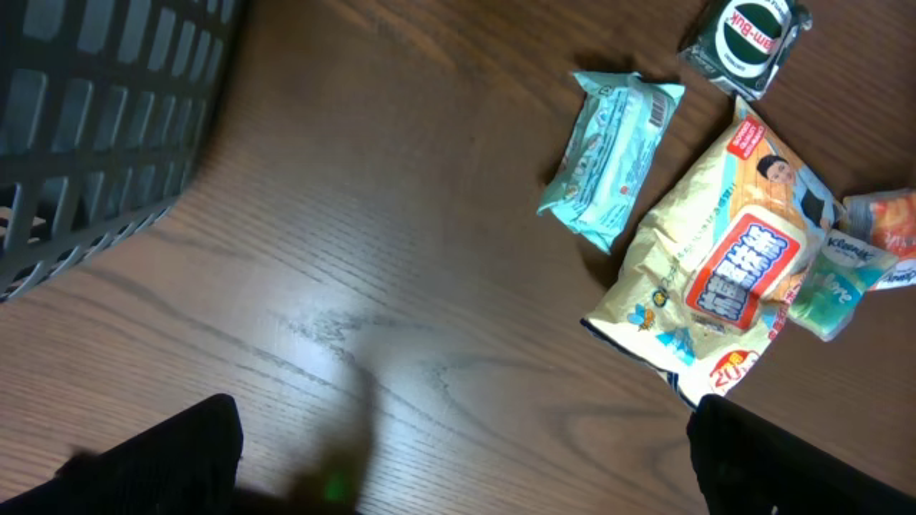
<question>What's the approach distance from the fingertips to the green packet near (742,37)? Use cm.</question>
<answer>~27.2 cm</answer>
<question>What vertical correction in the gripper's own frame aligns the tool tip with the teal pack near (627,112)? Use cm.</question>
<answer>2.5 cm up</answer>
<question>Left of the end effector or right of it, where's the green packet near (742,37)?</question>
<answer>Right</answer>
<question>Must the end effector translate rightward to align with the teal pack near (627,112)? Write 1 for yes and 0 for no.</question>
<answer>1</answer>
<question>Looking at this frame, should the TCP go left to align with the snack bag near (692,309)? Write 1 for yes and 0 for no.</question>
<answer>0</answer>
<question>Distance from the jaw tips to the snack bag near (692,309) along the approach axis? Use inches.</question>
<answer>~8.0 in</answer>
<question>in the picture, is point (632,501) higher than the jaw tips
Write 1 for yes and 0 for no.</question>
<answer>0</answer>
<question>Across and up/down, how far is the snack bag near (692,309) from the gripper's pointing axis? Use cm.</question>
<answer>16.0 cm to the right, 10.1 cm down</answer>
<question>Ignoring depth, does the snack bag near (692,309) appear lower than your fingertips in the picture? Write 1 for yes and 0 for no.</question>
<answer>0</answer>
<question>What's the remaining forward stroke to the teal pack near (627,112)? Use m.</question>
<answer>~0.240 m</answer>
